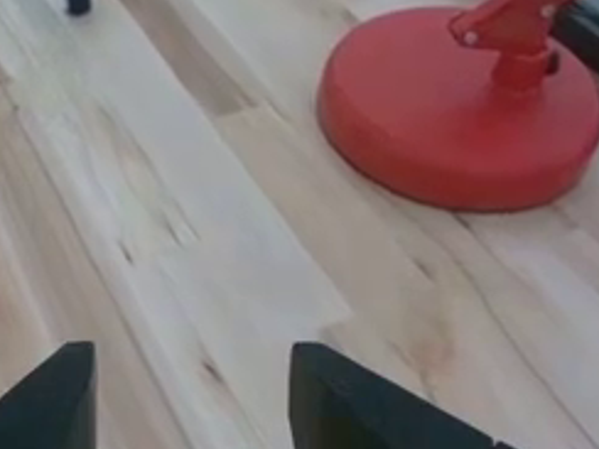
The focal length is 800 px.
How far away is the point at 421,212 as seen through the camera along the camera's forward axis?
0.429 metres

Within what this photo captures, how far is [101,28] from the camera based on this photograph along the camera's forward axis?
507 mm

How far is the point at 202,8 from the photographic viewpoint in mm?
532

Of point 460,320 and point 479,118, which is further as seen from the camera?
point 479,118

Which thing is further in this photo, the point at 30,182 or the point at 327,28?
the point at 327,28

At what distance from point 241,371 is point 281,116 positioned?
0.171 metres

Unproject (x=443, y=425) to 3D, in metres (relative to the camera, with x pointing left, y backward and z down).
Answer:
(-0.014, -0.084, 0.020)

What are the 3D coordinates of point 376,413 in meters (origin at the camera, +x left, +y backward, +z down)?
(-0.007, -0.085, 0.019)

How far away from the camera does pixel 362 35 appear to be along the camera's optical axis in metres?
0.483

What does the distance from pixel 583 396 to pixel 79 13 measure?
36.7 cm

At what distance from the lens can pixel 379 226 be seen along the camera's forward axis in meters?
0.419

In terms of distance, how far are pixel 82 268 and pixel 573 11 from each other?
340mm

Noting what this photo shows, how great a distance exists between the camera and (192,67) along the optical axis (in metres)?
0.488

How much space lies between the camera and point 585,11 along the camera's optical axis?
1.736ft

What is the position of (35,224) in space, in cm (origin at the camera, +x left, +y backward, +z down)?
(13.4, -39.1, 0.0)

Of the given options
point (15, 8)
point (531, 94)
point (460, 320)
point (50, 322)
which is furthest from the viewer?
point (15, 8)

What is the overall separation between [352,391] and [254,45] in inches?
17.32

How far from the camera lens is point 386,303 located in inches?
15.23

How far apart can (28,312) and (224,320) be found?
0.299ft

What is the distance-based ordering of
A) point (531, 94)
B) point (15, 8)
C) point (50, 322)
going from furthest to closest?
point (15, 8)
point (531, 94)
point (50, 322)

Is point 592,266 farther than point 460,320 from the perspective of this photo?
Yes

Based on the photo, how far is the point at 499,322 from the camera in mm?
388

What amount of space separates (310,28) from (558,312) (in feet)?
0.779
